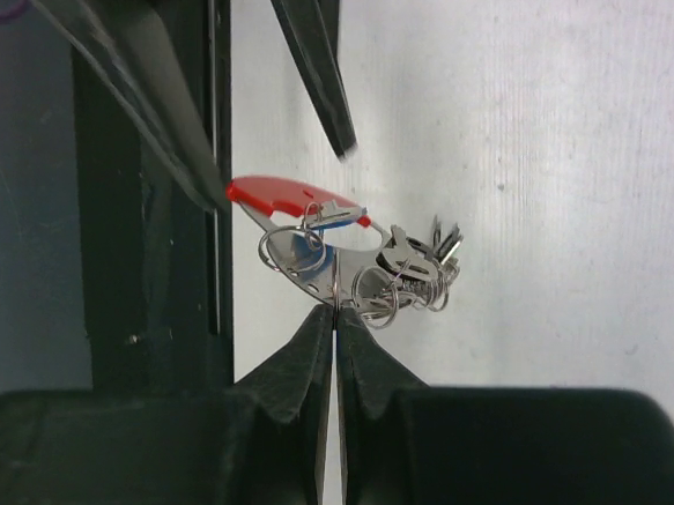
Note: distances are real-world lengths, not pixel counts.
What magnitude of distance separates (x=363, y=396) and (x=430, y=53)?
0.333 metres

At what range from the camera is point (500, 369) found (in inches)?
13.91

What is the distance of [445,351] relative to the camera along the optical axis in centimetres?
36.3

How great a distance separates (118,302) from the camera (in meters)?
0.433

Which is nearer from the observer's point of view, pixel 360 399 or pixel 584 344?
pixel 360 399

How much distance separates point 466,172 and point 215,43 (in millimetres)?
241

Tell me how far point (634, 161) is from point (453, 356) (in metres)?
0.195

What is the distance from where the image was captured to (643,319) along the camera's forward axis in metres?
0.326

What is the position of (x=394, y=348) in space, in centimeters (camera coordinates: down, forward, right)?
(7.9, 37.3, 4.8)

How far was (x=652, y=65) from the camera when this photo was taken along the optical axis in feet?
1.026

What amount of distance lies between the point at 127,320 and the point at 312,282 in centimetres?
34.4

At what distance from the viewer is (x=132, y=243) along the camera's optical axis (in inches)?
16.73

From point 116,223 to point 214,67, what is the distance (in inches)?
6.69

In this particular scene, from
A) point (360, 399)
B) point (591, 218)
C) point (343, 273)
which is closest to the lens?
point (360, 399)

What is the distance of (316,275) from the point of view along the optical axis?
0.501ft

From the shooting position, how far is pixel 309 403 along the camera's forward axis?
0.073 m

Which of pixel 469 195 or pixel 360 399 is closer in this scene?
pixel 360 399

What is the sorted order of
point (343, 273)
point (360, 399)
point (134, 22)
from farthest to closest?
point (343, 273) → point (134, 22) → point (360, 399)

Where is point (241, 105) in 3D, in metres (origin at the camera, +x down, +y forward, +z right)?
(-0.125, 0.391, -0.082)

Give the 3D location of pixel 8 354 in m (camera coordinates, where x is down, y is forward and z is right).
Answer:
(0.106, 0.473, -0.343)

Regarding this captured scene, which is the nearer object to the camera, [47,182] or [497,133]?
[497,133]

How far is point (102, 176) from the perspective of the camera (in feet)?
1.402

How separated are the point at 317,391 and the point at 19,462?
2.33 inches
